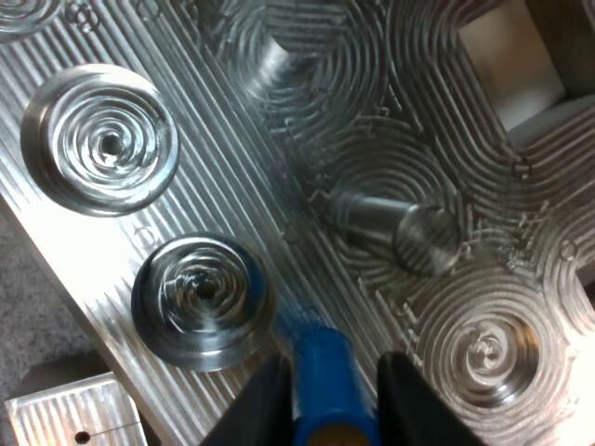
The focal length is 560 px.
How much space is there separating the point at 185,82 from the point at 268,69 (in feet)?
0.075

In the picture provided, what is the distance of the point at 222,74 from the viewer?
0.516 feet

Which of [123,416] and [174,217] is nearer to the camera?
[174,217]

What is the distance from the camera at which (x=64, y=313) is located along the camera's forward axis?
0.212m

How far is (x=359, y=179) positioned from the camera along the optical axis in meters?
0.167

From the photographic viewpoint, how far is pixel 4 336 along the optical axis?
0.209m

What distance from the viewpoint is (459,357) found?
18.0 cm

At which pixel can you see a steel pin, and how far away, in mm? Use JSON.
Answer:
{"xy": [399, 228], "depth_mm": 126}

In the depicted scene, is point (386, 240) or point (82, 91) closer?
point (386, 240)

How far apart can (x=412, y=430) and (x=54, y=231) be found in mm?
116

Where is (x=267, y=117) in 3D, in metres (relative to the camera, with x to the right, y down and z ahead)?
(-0.011, -0.032, 0.161)

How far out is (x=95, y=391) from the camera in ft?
0.618

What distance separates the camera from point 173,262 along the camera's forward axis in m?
0.163

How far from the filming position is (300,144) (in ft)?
0.535

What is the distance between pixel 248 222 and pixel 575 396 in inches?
4.83

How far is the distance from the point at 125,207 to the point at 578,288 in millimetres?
143

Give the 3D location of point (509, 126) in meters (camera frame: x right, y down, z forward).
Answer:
(0.070, -0.036, 0.196)

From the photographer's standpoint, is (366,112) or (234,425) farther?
(366,112)
